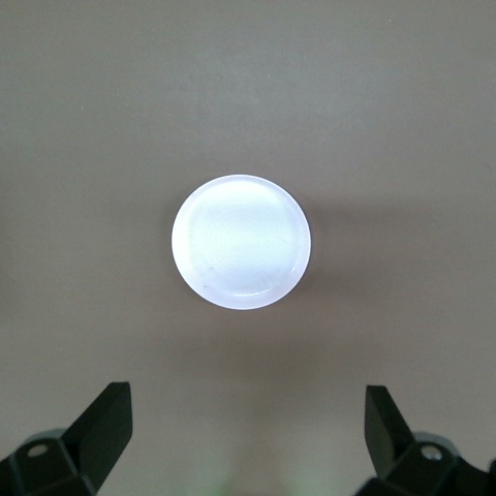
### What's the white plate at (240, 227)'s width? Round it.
18 centimeters

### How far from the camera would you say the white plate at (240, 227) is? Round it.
54 centimeters

